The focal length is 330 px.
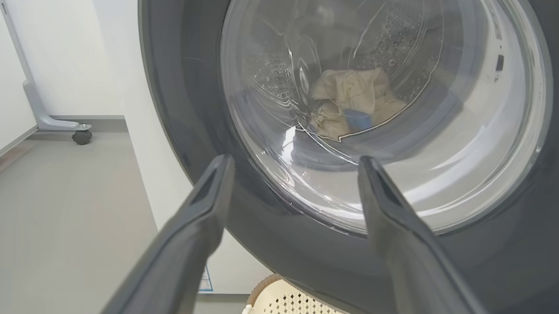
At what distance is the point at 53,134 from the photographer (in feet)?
4.112

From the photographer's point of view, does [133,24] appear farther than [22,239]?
No

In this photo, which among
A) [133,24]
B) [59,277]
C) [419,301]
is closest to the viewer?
[419,301]

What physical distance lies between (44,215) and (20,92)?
51.4 cm

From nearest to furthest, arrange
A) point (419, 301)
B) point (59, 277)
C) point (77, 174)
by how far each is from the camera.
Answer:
point (419, 301), point (59, 277), point (77, 174)

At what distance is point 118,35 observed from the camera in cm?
36.6

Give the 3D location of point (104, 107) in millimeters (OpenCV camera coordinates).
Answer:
(-641, -181, 1200)

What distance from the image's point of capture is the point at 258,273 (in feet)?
1.975

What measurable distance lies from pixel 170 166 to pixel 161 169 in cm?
1.5

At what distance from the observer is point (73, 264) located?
2.540 ft

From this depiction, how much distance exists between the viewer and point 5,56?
1047mm

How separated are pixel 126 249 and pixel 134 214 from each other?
118mm

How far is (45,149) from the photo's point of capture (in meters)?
1.204

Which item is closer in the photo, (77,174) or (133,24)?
(133,24)

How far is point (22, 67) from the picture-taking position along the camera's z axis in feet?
3.671

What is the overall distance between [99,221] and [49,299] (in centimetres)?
21.7

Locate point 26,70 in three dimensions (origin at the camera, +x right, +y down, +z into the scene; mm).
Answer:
(-892, -304, 1127)

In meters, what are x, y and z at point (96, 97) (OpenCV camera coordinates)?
(-0.663, -0.214, 1.179)

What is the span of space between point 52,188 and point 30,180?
11.1 centimetres

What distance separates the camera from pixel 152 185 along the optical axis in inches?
19.49

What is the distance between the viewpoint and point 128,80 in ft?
1.307

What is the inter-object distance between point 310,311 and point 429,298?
1.861 feet

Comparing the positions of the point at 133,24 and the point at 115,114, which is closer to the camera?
the point at 133,24
